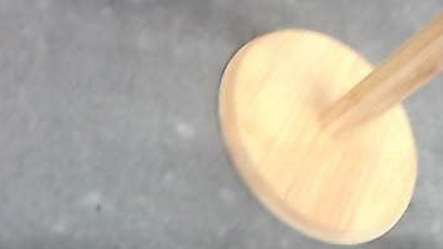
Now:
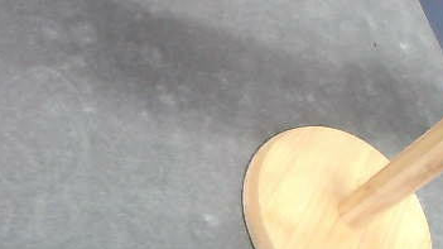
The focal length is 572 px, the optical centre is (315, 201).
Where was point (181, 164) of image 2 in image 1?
[149, 69]
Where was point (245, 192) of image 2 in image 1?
[220, 101]
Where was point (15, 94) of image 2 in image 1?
out of view
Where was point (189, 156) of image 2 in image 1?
[159, 59]
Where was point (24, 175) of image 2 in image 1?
out of view
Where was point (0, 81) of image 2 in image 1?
out of view
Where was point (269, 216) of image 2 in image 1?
[247, 127]
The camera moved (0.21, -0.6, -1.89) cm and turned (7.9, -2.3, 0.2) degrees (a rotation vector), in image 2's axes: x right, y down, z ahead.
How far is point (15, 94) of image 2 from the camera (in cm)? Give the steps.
In image 1: out of view, so can't triangulate
Estimated depth ≈ 32.4 cm
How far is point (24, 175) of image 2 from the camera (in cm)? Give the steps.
In image 1: out of view, so can't triangulate
Estimated depth ≈ 30.5 cm
